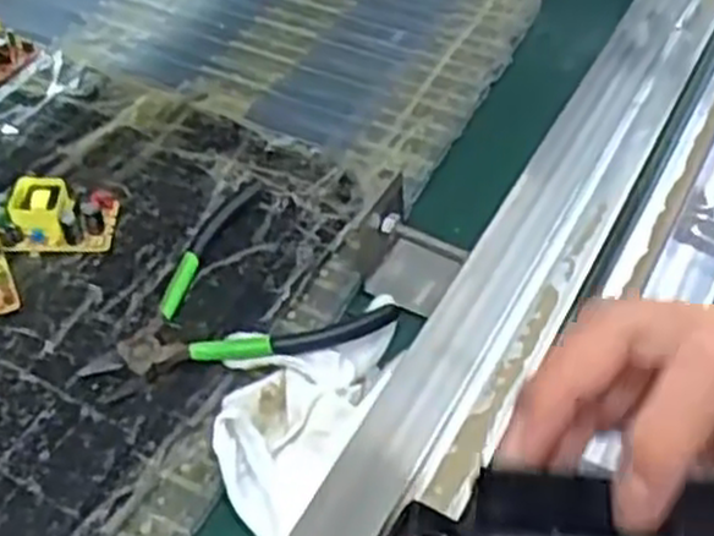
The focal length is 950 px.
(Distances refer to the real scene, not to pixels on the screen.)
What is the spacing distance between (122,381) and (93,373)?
0.051ft

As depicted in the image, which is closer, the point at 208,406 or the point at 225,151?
the point at 208,406

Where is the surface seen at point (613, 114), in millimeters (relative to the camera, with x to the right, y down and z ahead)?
(143, -85, 526)

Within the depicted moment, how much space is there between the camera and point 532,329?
435 millimetres

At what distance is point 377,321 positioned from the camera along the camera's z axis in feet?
1.560

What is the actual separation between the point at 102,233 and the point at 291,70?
7.33 inches

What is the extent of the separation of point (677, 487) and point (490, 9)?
0.512 meters

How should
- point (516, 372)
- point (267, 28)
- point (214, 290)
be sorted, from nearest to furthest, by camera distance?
1. point (516, 372)
2. point (214, 290)
3. point (267, 28)

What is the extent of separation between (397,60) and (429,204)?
0.133 metres

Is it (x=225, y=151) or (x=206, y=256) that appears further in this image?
(x=225, y=151)

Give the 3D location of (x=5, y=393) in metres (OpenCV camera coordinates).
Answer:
(-0.167, 0.059, 0.456)

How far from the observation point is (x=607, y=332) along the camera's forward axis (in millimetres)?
259

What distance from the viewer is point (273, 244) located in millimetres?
522

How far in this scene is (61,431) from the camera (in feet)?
1.452

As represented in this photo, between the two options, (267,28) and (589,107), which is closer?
(589,107)

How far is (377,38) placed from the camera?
0.658m

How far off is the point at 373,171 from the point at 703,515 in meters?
0.355

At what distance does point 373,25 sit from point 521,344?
1.045ft

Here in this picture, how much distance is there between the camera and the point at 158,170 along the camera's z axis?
560mm

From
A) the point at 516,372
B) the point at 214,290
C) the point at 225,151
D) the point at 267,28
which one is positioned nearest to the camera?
the point at 516,372

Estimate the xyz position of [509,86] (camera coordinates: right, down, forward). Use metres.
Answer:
(0.102, -0.122, 0.638)

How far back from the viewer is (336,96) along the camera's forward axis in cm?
61.7

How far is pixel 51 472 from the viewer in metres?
0.428
